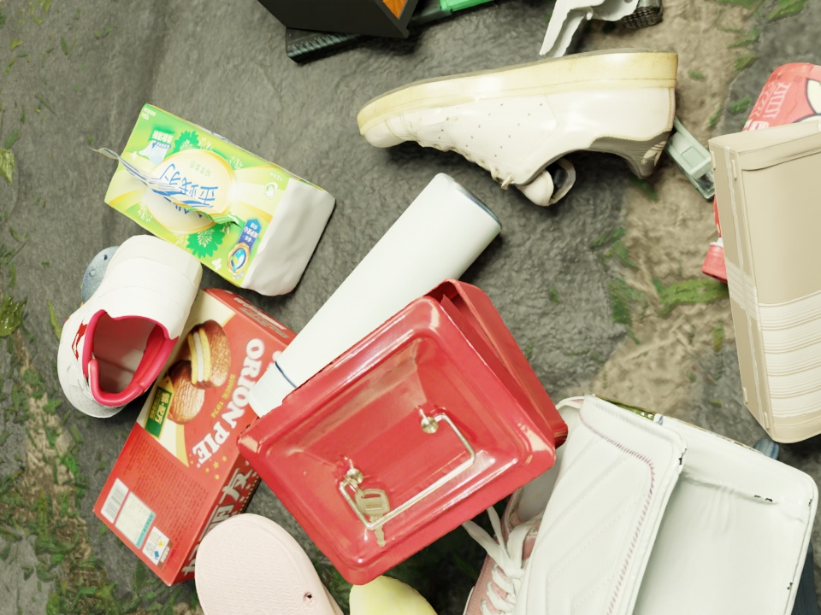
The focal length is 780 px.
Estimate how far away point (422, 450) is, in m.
0.433
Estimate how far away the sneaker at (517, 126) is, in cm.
58.4
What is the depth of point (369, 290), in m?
0.568
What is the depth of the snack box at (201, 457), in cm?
69.5
